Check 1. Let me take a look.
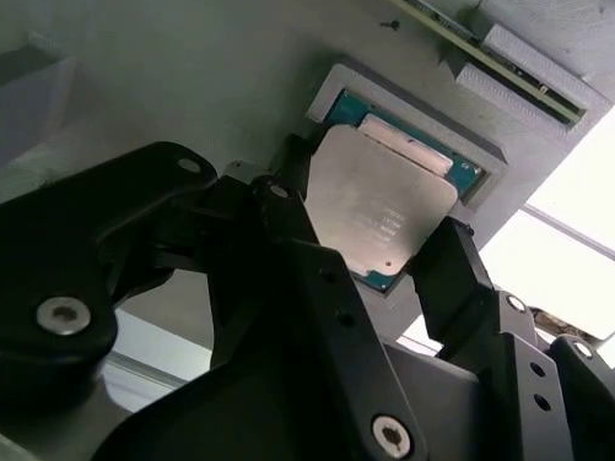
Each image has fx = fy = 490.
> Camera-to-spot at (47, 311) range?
6.4 cm
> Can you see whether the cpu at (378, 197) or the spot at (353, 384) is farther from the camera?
the cpu at (378, 197)
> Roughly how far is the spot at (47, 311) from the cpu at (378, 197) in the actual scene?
9.7 cm
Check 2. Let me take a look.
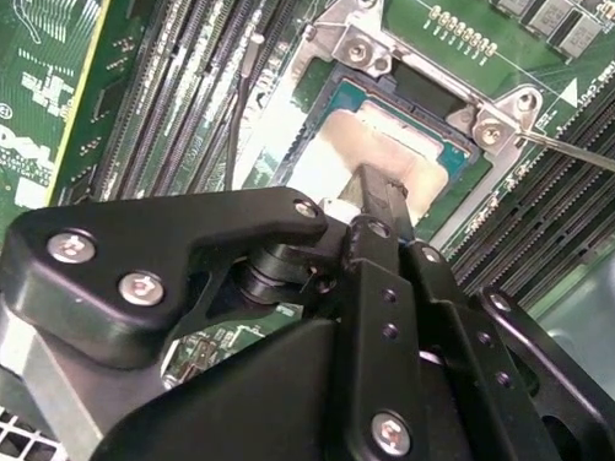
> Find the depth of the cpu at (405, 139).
14.5 cm
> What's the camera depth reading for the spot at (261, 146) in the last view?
15.7 cm
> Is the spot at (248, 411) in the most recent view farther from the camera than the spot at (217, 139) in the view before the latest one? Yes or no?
no
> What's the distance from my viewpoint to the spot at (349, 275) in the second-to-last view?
9.2 cm
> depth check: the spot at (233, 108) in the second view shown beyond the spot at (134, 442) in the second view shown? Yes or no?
yes
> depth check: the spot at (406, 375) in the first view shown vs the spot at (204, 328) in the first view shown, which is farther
the spot at (204, 328) in the first view shown
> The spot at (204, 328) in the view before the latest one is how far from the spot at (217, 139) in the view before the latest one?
8.5 cm
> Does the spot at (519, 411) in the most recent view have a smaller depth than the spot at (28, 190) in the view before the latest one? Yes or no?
yes
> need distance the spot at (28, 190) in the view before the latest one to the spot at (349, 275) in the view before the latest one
13.8 cm
